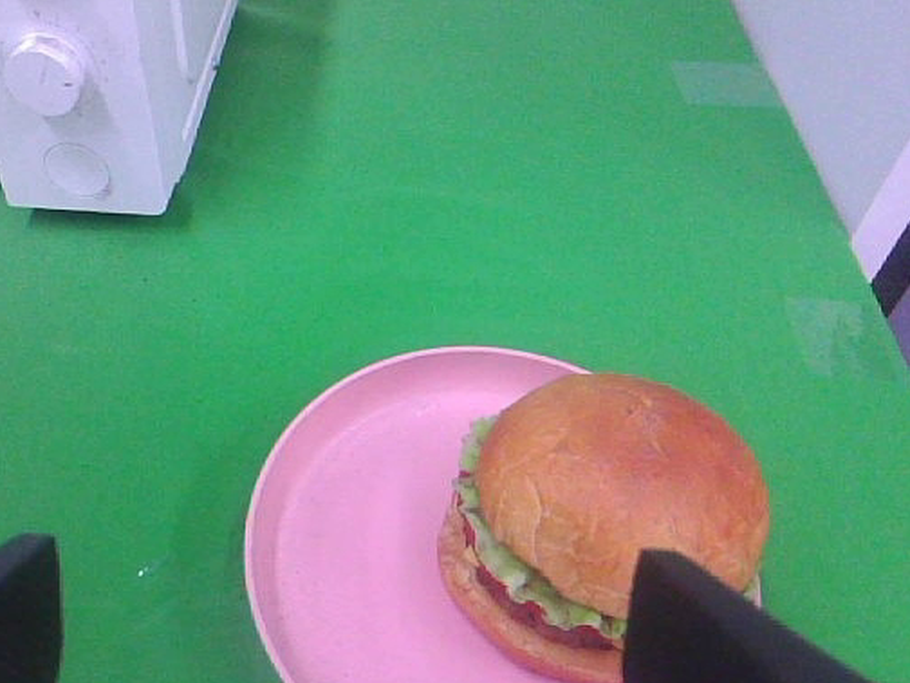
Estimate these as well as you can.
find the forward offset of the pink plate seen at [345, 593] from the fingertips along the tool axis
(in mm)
225 millimetres
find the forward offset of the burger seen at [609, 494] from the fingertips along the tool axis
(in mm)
178 millimetres
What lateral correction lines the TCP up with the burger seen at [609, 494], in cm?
9.3 centimetres right
